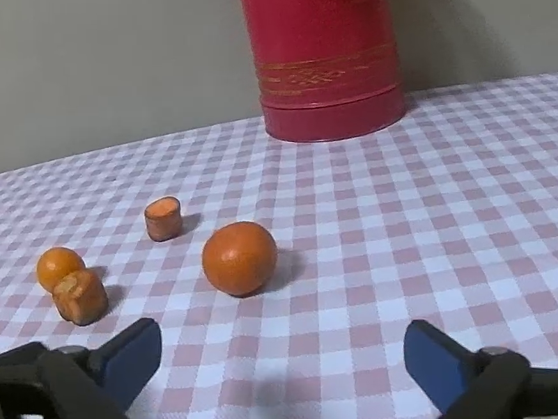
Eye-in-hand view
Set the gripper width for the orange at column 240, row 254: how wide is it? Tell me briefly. About 4.1 cm, judging by the image.
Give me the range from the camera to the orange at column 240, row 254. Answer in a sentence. The camera is 24.6 cm from the orange at column 240, row 254.
